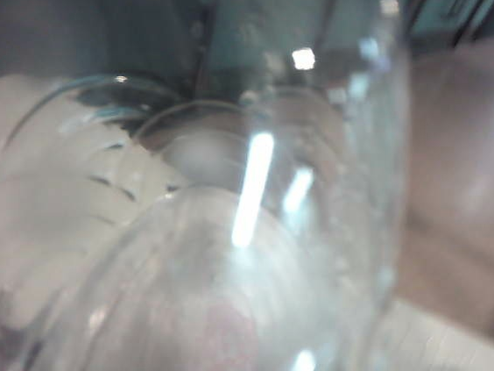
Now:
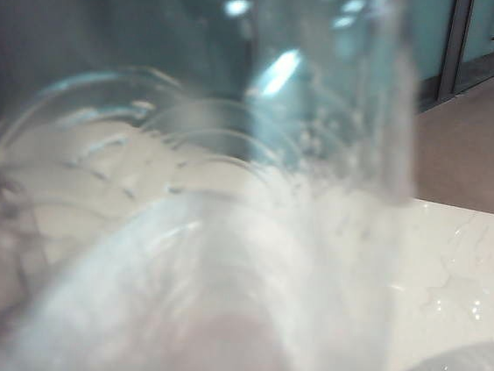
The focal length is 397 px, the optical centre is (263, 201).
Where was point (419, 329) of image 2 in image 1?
out of view
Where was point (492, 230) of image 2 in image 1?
[411, 326]
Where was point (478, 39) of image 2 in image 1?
[430, 13]
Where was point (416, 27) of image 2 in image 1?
out of view
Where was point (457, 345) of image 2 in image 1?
out of view
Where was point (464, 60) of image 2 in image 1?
[411, 31]
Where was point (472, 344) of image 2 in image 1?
out of view
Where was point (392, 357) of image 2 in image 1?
out of view
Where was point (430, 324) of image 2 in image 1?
out of view
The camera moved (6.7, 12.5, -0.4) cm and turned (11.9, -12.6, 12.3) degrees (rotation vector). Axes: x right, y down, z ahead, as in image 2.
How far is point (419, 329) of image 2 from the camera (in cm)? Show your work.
In image 1: out of view, so can't triangulate
Depth by eye: about 22.8 cm
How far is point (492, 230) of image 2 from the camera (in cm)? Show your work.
In image 1: (411, 326)
Lens distortion: small
With the camera's turn undone = (411, 326) rotated by (-11.9, 12.6, -12.3) degrees = (582, 394)
Parallax in y = 394 - 230 = 164 px
Pixels from centre = 394 - 201 = 193 px
Depth = (focal length * move down - pixels from centre * move ahead) / parallax = (397 * 12.5 - 193 * (-0.4)) / 164 = (4962.5 - (-77.2)) / 164 = 5039.7 / 164 = 30.7 cm
